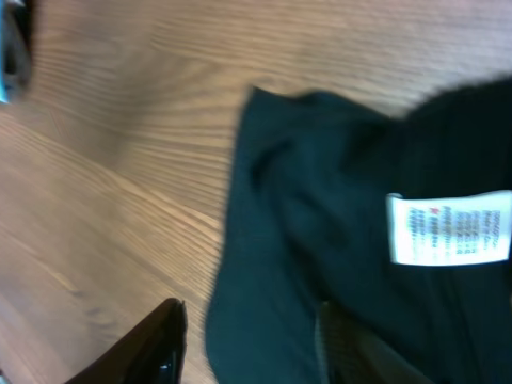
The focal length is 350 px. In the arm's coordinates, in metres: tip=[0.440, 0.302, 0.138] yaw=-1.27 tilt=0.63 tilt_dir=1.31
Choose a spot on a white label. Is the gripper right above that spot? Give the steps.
White label: at (450, 226)
Spot straight below the gripper: (369, 227)
Error right in the picture ≈ 0.043 m
Error up in the picture ≈ 0.008 m
Picture right, in the arm's axes = (cos(yaw), sin(yaw)) = (cos(-1.27), sin(-1.27)) = (0.296, -0.955)
Picture up, in the arm's axes = (-sin(yaw), cos(yaw)) = (0.955, 0.296)
Move = error right · picture right + error up · picture up = 0.043 · (0.296, -0.955) + 0.008 · (0.955, 0.296) = (0.020, -0.039) m
Goal = tip + move = (0.440, 0.302) + (0.020, -0.039) = (0.460, 0.263) m
Length of the move = √(0.020² + (-0.039)²) = 0.044 m
Lined up (within 0.02 m)? 0.044 ≥ 0.02, so no
